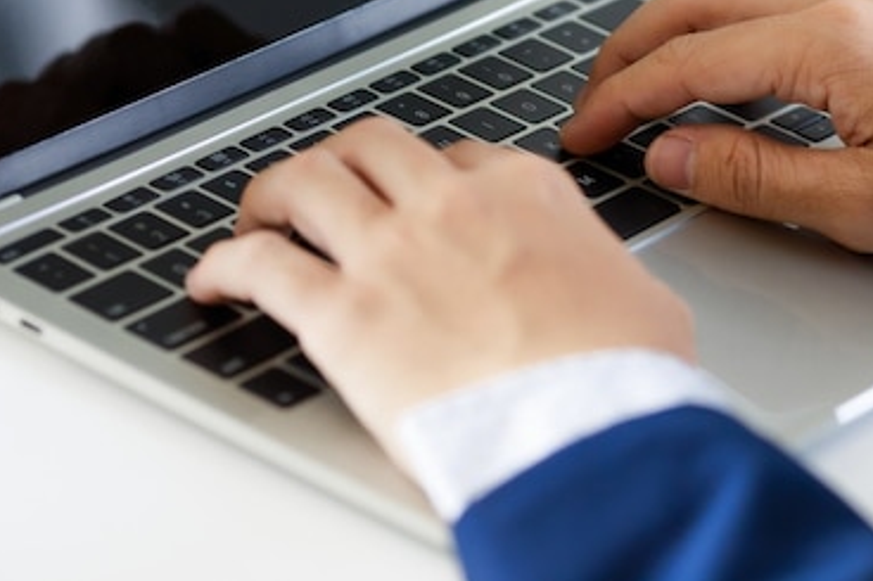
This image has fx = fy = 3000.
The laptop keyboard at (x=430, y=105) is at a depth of 34.9 in.
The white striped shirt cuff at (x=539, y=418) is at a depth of 28.2 in.
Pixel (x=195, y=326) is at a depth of 30.9 in.
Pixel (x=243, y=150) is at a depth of 33.6 in.
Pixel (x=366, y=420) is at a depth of 29.3 in.
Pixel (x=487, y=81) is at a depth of 35.5 in.
